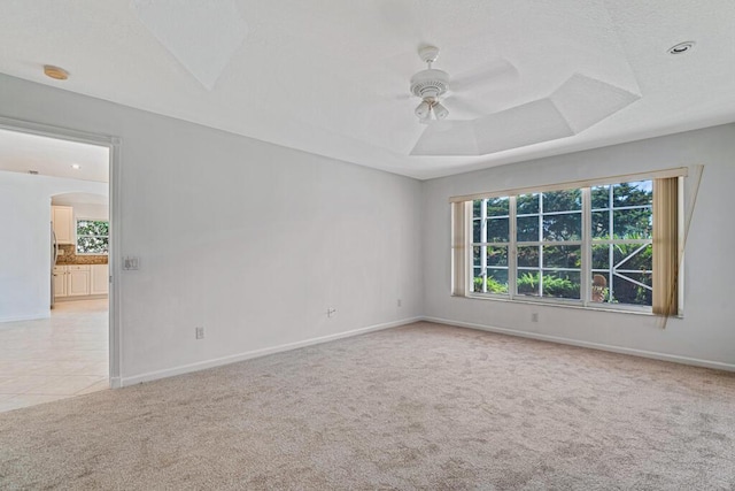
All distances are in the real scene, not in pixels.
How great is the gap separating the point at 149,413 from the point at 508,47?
373 centimetres

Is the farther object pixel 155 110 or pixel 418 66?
pixel 155 110

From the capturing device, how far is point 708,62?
2.50 meters

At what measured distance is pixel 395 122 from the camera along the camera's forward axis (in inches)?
156

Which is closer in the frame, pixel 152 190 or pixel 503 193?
pixel 152 190

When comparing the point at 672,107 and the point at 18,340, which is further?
the point at 18,340

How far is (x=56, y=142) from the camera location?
4.53m

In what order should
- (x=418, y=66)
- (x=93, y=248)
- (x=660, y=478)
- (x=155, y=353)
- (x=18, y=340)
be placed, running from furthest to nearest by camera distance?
(x=93, y=248) → (x=18, y=340) → (x=155, y=353) → (x=418, y=66) → (x=660, y=478)

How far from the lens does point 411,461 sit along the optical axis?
6.77 ft

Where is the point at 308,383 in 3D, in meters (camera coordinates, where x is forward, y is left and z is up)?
(3.27, 0.54, -1.27)

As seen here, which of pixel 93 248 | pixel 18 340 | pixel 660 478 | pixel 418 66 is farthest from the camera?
pixel 93 248

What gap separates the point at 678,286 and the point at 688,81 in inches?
89.7

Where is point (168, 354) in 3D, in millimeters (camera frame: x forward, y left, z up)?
(3445, 1926, -1054)

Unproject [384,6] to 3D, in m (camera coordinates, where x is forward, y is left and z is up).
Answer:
(2.07, -0.10, 1.39)

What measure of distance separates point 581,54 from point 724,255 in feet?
9.16

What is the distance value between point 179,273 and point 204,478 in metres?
2.15

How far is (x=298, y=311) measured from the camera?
4.52m

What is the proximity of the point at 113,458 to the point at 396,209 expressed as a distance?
4704mm

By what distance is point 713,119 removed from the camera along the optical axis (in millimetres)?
3525

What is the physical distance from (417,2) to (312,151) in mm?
2767

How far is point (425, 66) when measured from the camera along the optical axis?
2783 millimetres

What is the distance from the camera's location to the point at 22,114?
2.79 m

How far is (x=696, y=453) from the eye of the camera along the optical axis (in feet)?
7.05
